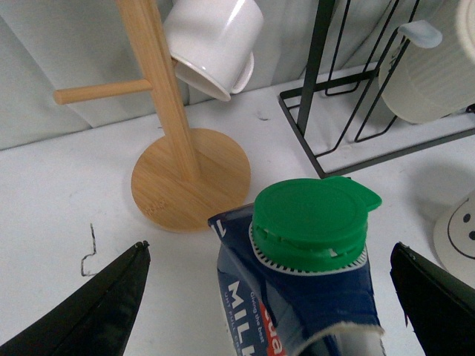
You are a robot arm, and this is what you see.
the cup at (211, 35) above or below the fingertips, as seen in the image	above
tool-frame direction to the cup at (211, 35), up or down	up
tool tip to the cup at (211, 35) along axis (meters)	0.15
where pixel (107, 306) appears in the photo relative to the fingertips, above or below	below
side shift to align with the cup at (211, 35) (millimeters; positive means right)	-26
